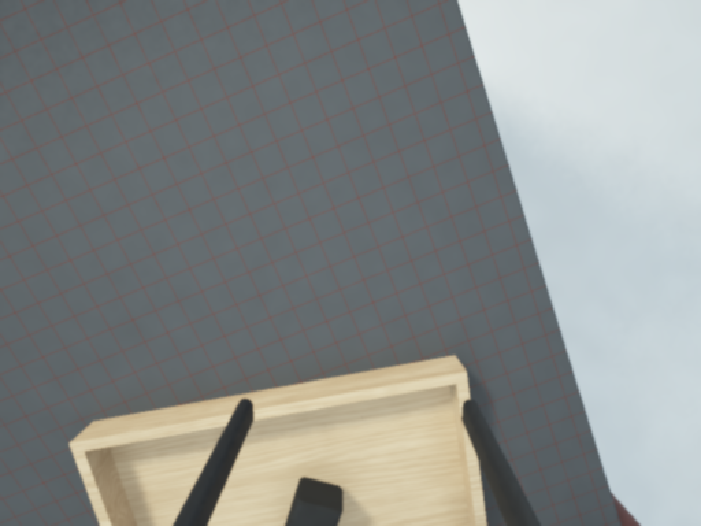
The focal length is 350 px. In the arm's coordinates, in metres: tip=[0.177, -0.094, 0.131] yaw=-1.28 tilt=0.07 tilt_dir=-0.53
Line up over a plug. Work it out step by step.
Plug: pixel (315, 504)
Where the gripper would land: (350, 310)
Error right in the image ≈ -0.023 m
Error up in the image ≈ -0.120 m
Image right, in the arm's axes = (cos(yaw), sin(yaw)) = (cos(-1.28), sin(-1.28)) = (0.287, -0.958)
Image up, in the arm's axes = (-sin(yaw), cos(yaw)) = (0.958, 0.287)
Move = error right × image right + error up × image up = -0.023 × (0.287, -0.958) + (-0.120) × (0.958, 0.287) = (-0.122, -0.012) m
New position = tip + move = (0.177, -0.094) + (-0.122, -0.012) = (0.055, -0.106) m
Length of the move = √((-0.122)² + (-0.012)²) = 0.123 m
Already lined up (within 0.02 m)? 0.123 ≥ 0.02, so no
